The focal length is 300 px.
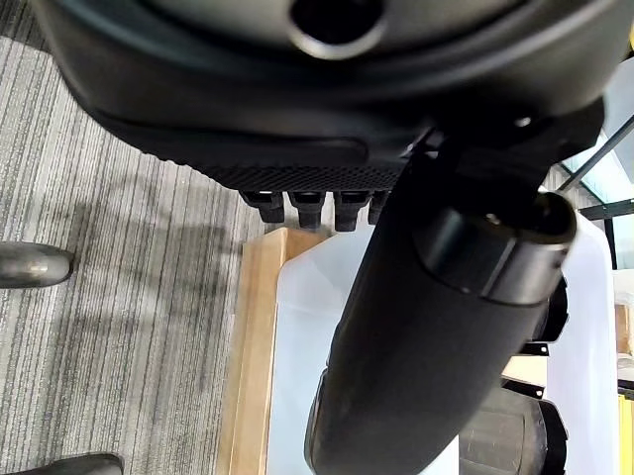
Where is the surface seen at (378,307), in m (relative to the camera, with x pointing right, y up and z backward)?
(0.011, -0.014, -0.072)

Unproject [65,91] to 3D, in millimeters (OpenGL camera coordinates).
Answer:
(-425, 250, -478)

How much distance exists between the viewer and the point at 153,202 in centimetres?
53.1

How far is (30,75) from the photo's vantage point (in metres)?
0.45

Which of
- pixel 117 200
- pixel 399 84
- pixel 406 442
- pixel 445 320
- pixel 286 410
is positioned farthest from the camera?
pixel 117 200

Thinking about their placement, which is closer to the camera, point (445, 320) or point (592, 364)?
point (445, 320)

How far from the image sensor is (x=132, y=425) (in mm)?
484

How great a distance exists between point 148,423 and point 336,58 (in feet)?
2.07

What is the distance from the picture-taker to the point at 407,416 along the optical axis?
81 mm

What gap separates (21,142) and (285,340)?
49.0cm

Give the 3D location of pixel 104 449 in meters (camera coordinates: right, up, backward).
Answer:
(-0.352, -0.312, -0.462)

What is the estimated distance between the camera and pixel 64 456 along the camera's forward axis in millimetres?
435

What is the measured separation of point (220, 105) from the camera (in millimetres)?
52

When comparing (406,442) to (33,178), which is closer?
(406,442)

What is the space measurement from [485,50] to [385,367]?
68mm

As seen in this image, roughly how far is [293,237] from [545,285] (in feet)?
1.47

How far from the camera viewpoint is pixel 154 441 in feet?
1.64

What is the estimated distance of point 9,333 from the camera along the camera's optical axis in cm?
41.7

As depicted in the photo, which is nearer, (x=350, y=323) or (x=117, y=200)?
(x=350, y=323)

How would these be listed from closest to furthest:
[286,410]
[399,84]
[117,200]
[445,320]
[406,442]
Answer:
1. [399,84]
2. [445,320]
3. [406,442]
4. [286,410]
5. [117,200]

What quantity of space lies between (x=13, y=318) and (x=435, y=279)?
60.1 centimetres

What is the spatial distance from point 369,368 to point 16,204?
0.60 meters

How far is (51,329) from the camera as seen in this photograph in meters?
0.44
